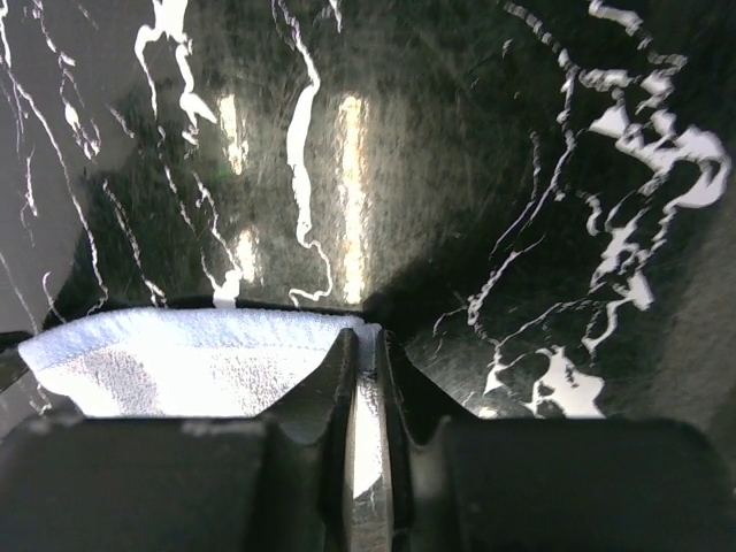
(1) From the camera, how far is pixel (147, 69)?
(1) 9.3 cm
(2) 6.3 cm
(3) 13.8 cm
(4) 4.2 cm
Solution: 3
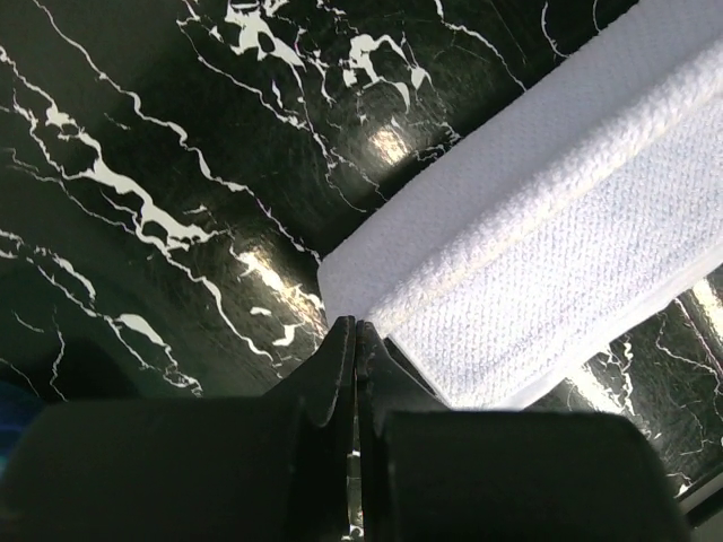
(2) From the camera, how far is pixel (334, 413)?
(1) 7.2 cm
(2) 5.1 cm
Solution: 1
